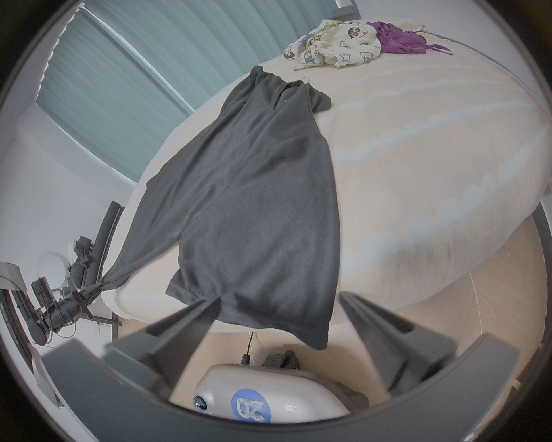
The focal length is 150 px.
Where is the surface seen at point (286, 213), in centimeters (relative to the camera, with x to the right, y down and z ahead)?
(0.8, -0.5, 10.8)

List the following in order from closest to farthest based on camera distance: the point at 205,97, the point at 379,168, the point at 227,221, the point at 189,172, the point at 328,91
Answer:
the point at 379,168 < the point at 227,221 < the point at 328,91 < the point at 189,172 < the point at 205,97

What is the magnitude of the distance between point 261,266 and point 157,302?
0.18 meters

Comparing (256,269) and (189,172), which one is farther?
(189,172)

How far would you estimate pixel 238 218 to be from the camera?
0.13 m

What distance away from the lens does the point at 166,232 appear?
19.1 centimetres

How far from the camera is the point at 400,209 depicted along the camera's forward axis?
0.251 feet

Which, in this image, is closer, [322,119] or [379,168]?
[379,168]

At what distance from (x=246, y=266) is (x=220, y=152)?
0.636 ft

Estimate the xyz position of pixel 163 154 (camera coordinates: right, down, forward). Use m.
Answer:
(-0.637, -0.379, 0.673)

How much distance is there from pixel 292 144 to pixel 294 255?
0.11 m

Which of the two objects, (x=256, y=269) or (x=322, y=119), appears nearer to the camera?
(x=256, y=269)

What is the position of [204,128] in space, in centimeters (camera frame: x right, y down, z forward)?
(-20.5, -26.5, 36.1)

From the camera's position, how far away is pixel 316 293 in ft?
0.27

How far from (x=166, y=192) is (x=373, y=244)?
1.186 ft

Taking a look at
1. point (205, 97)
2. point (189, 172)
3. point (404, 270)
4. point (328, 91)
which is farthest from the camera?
point (205, 97)

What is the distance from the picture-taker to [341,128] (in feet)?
0.42

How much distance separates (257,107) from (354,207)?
251 mm

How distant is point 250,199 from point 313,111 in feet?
0.46

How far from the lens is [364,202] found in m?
0.09

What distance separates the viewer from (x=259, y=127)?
0.599 feet

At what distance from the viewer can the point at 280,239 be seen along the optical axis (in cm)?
10.2

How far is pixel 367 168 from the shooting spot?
9.8 cm
